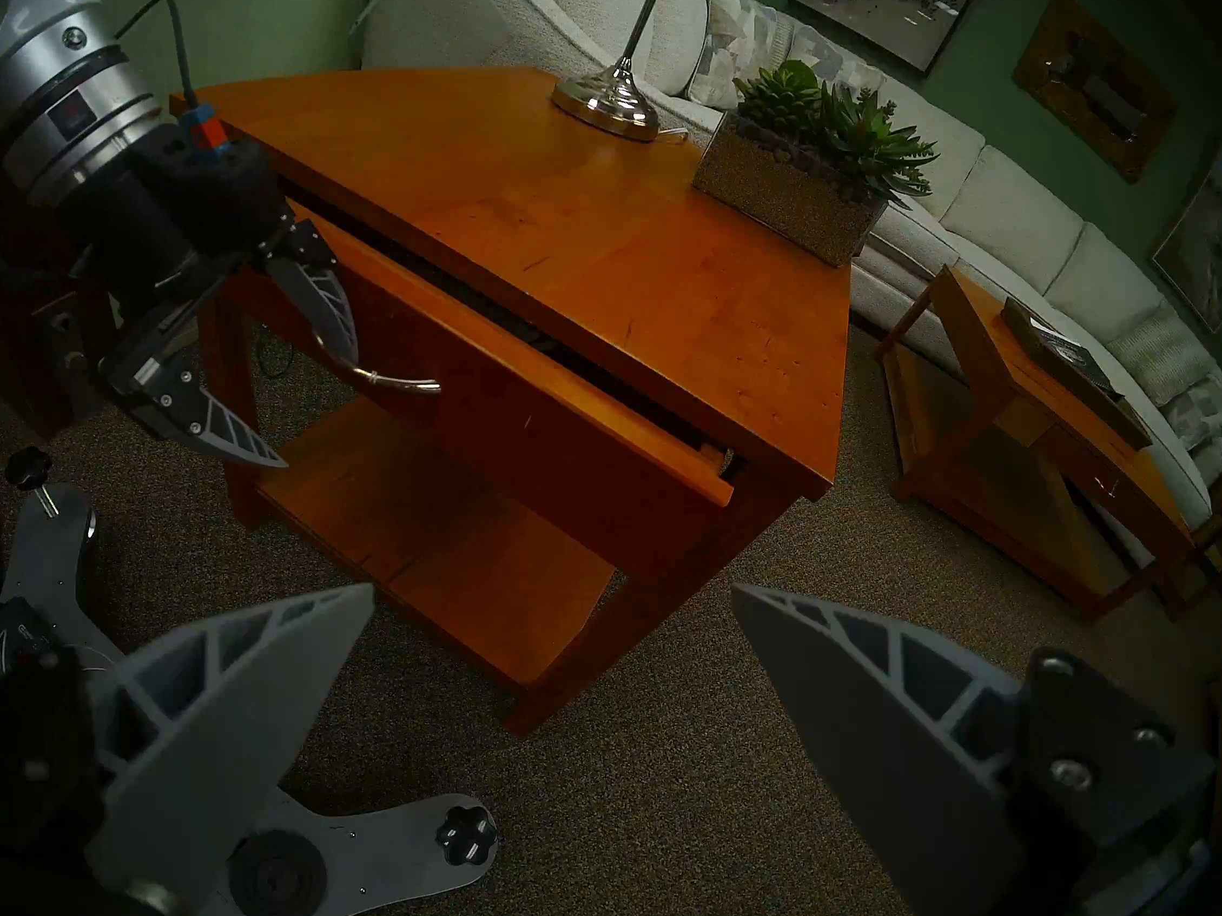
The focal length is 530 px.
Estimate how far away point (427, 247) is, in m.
0.32
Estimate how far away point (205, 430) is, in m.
0.23
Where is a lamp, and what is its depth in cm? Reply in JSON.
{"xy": [608, 99], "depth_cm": 61.7}
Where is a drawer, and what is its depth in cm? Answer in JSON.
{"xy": [618, 483], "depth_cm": 31.2}
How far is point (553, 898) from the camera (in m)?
0.59
